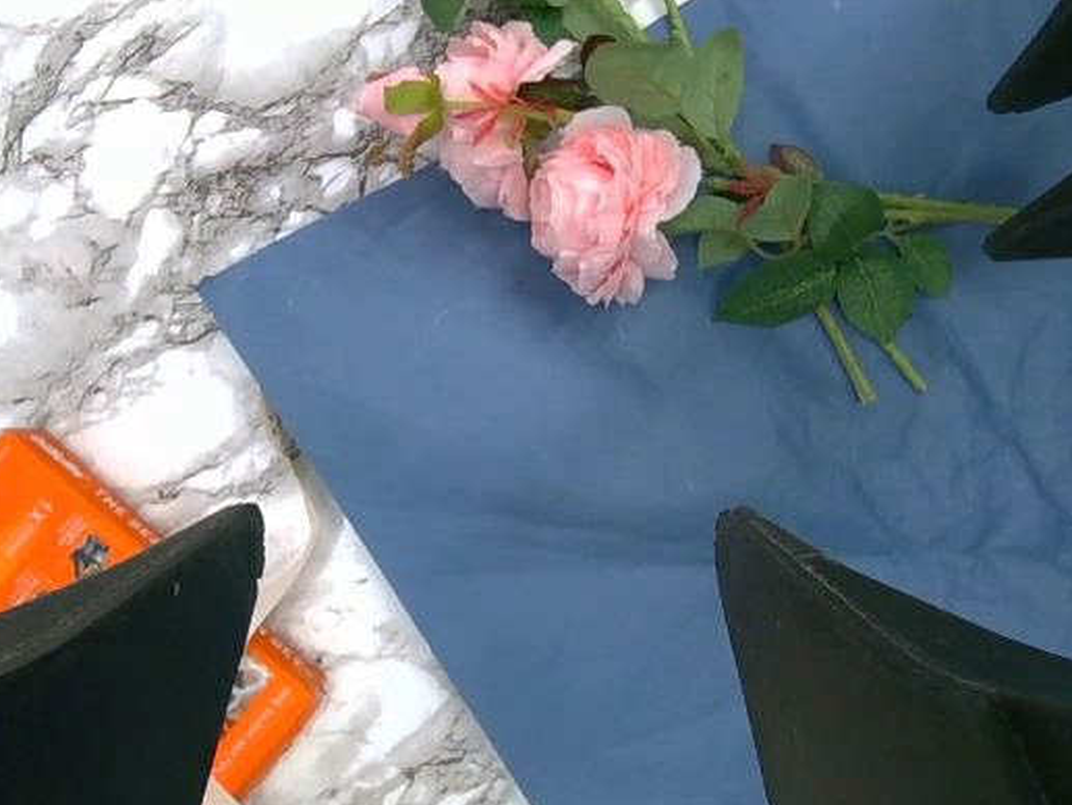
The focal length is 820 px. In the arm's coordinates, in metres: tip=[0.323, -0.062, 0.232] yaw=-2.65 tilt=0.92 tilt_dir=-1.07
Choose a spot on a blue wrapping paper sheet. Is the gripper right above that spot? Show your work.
Blue wrapping paper sheet: at (536, 453)
Going straight down, the gripper lands at: (516, 484)
Gap right in the image ≈ 0.008 m
Gap up in the image ≈ 0.014 m
Image right, in the arm's axes = (cos(yaw), sin(yaw)) = (cos(-2.65), sin(-2.65)) = (-0.882, -0.472)
Image up, in the arm's axes = (-sin(yaw), cos(yaw)) = (0.472, -0.882)
Move = gap right · image right + gap up · image up = 0.008 · (-0.882, -0.472) + 0.014 · (0.472, -0.882) = (0.000, -0.016) m
Target = tip + move = (0.323, -0.062) + (0.000, -0.016) = (0.323, -0.078) m
Distance to move = √(0.000² + (-0.016)²) = 0.016 m
Lined up (within 0.02 m)? 0.016 < 0.02, so yes
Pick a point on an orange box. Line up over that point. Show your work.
Orange box: at (27, 525)
Going straight down, the gripper lands at: (516, 484)
Gap right in the image ≈ -0.208 m
Gap up in the image ≈ -0.016 m
Image right, in the arm's axes = (cos(yaw), sin(yaw)) = (cos(-2.65), sin(-2.65)) = (-0.882, -0.472)
Image up, in the arm's axes = (-sin(yaw), cos(yaw)) = (0.472, -0.882)
Move = gap right · image right + gap up · image up = -0.208 · (-0.882, -0.472) + (-0.016) · (0.472, -0.882) = (0.176, 0.112) m
Target = tip + move = (0.323, -0.062) + (0.176, 0.112) = (0.499, 0.050) m
Distance to move = √(0.176² + 0.112²) = 0.209 m
Lined up before the move (within 0.02 m)? 0.209 ≥ 0.02, so no
